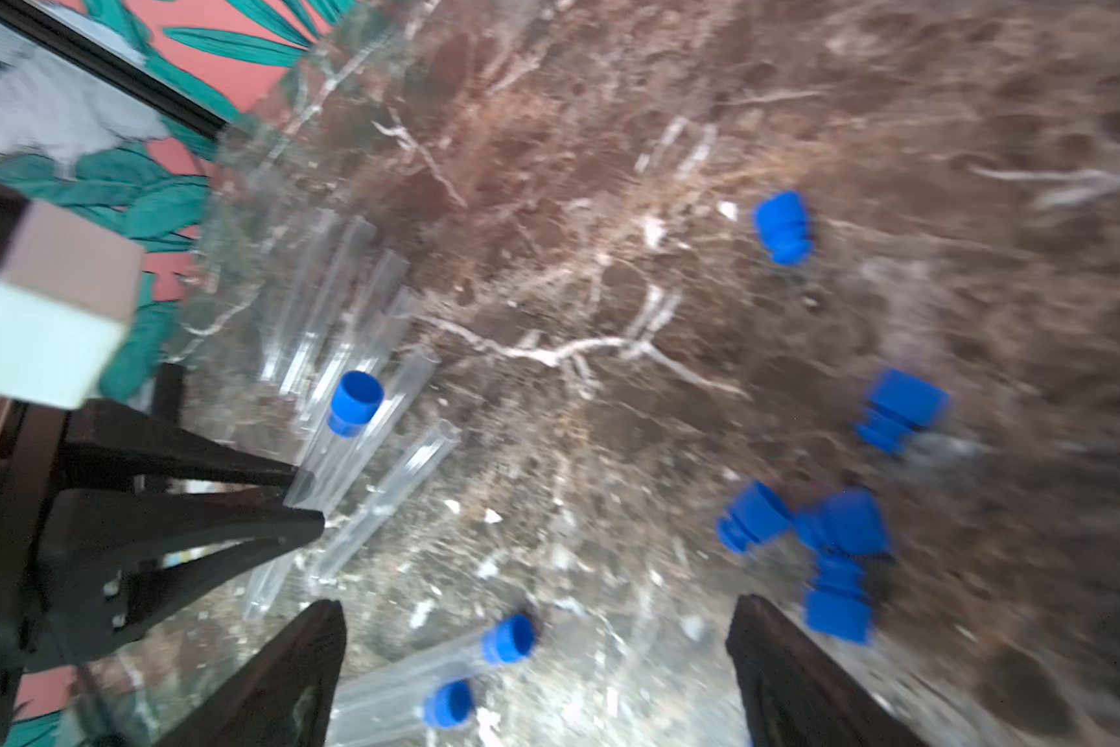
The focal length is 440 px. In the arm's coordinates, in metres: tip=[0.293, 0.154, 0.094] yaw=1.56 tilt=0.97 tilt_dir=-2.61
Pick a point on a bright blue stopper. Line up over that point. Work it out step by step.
Bright blue stopper: at (447, 707)
Where the gripper would land: (669, 583)
Gap right in the picture ≈ -0.099 m
Gap up in the picture ≈ -0.053 m
Picture right, in the arm's axes = (cos(yaw), sin(yaw)) = (cos(1.56), sin(1.56)) = (0.011, 1.000)
Picture up, in the arm's axes = (-sin(yaw), cos(yaw)) = (-1.000, 0.011)
Move = gap right × picture right + gap up × picture up = -0.099 × (0.011, 1.000) + (-0.053) × (-1.000, 0.011) = (0.052, -0.100) m
Goal = tip + move = (0.293, 0.154) + (0.052, -0.100) = (0.345, 0.054) m
Length of the move = √(0.052² + (-0.100)²) = 0.113 m
Lined up before the move (within 0.02 m)? 0.113 ≥ 0.02, so no
